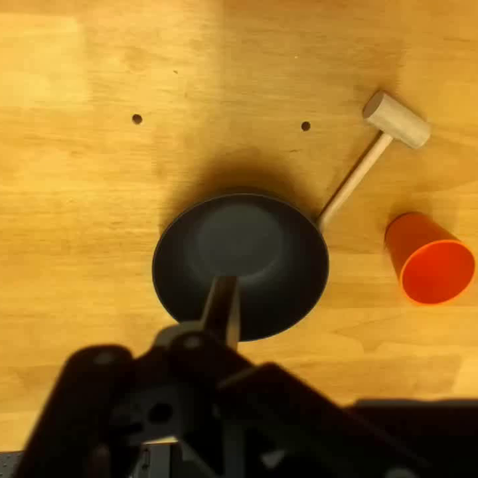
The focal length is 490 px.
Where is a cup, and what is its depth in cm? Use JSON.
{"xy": [433, 261], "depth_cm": 54.8}
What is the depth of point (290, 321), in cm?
52.8
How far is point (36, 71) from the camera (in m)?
0.430
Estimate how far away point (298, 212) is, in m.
0.474
